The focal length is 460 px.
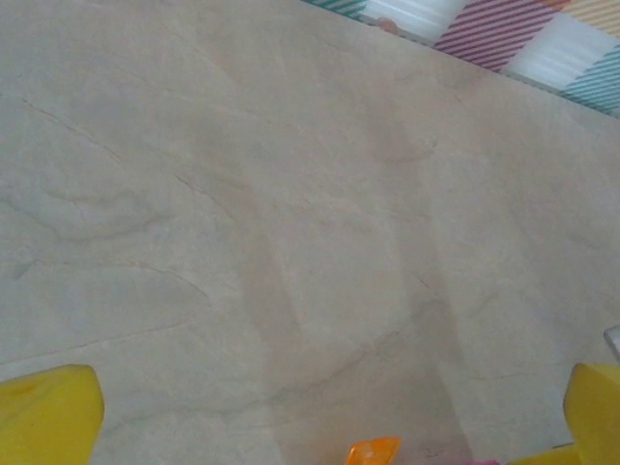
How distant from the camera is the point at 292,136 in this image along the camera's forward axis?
353mm

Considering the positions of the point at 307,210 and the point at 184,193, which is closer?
the point at 184,193

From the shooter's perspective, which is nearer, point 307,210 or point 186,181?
point 186,181

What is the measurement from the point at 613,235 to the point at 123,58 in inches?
18.67

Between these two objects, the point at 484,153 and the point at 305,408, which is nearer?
the point at 305,408

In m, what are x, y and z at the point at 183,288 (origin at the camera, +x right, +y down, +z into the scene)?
(-0.076, 0.033, 0.281)

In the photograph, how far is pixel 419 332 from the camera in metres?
0.328

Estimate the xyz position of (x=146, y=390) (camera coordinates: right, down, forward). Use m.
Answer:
(-0.088, 0.085, 0.254)

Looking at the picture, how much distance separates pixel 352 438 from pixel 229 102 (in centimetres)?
24.6

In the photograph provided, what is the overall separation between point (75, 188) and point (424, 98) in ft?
1.001

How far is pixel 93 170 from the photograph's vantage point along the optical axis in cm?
28.8

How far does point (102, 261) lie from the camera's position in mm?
271

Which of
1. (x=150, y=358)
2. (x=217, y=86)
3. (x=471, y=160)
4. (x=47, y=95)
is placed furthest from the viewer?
(x=471, y=160)

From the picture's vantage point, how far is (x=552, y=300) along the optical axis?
1.271 feet

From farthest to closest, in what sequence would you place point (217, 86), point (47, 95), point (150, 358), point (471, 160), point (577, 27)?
point (577, 27) > point (471, 160) > point (217, 86) > point (47, 95) > point (150, 358)

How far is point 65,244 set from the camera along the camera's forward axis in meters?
0.267

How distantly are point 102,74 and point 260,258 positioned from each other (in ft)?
0.545

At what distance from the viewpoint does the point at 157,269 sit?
28.0 cm

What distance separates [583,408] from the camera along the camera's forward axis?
89mm

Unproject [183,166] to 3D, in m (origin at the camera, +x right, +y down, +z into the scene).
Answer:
(-0.084, -0.045, 0.311)

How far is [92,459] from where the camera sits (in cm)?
23.4

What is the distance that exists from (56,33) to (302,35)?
19.0 cm

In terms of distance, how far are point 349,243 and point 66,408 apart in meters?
0.263
